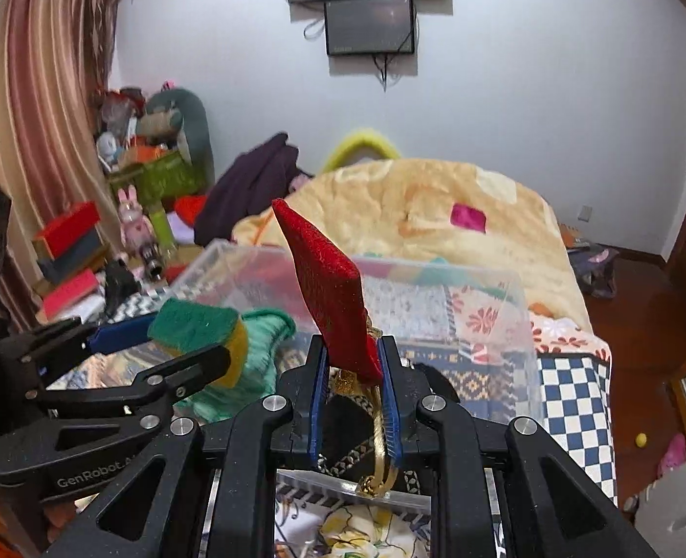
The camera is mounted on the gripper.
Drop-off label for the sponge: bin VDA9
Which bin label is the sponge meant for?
VDA9

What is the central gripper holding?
A red item with gold trim

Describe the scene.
A bedroom seen from a robot's gripper, with a second robot arm at the left. A clear plastic bin sits on patterned fabric in front of a bed with a yellow blanket. Toys, boxes and other clutter are piled by the curtain on the left.

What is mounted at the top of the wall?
A dark, flat rectangular panel with cables

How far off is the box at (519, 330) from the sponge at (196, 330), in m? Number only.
0.193

